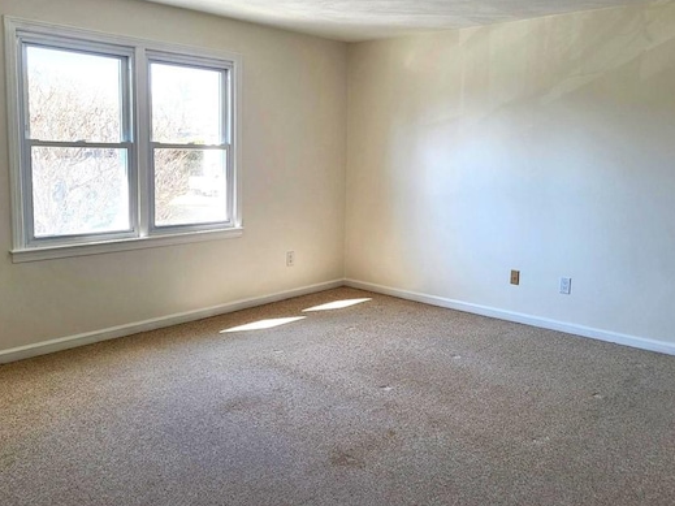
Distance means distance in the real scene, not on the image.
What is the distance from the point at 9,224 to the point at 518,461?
3099 mm

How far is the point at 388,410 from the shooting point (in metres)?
3.09

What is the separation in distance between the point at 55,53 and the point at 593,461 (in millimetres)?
3747

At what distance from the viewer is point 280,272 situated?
5.26 meters

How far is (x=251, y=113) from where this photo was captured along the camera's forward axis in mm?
4776

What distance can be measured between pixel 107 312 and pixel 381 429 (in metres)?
2.21

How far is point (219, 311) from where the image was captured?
15.7ft

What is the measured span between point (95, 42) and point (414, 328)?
297 cm

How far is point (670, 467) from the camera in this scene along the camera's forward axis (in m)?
2.58

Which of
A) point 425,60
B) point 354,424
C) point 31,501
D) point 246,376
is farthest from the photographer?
point 425,60

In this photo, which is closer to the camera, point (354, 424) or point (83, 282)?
point (354, 424)

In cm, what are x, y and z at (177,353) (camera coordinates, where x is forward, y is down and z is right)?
(388, 65, -104)

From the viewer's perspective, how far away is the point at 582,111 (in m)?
4.20

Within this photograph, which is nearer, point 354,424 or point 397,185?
point 354,424

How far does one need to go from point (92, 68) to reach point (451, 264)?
3.14 m

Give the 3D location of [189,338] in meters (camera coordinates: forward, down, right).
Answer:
(4.17, 0.60, -1.03)

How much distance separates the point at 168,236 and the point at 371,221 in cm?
201

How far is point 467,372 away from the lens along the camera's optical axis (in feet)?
11.9

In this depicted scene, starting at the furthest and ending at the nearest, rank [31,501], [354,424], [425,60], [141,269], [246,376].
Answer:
[425,60] > [141,269] > [246,376] > [354,424] > [31,501]

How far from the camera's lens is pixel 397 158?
209 inches

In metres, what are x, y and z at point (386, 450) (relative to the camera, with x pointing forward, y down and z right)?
(2.69, 0.88, 0.22)

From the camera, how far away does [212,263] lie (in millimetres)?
4695

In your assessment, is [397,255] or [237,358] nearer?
[237,358]
